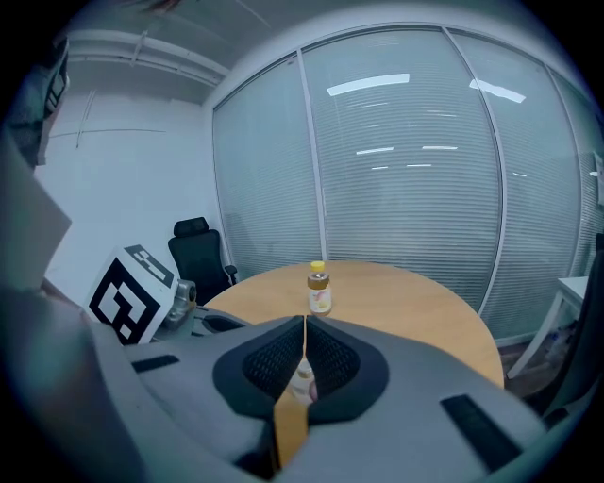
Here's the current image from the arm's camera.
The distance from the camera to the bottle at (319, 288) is 40 centimetres.
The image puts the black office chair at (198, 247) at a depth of 122 centimetres.
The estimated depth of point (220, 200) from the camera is 129 centimetres.
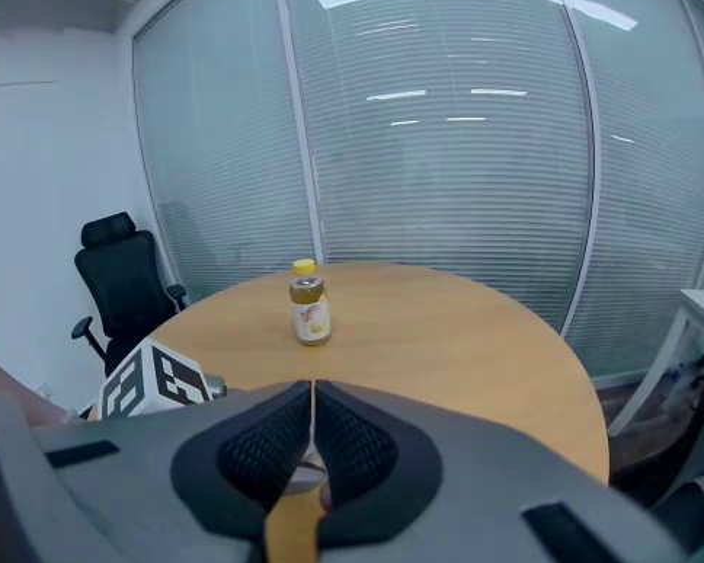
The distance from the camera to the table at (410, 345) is 43 centimetres.
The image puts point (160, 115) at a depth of 73 centimetres.
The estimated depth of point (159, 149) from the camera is 81 centimetres.
